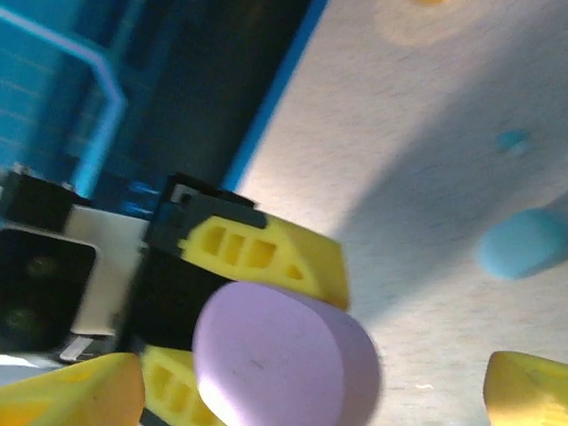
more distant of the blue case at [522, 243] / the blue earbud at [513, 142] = blue earbud
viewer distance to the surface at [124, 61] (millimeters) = 630
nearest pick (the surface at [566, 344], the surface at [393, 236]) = surface at [566, 344]
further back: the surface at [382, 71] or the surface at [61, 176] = surface at [61, 176]
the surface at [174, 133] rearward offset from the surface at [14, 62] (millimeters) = 124
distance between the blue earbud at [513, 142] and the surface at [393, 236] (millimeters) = 136
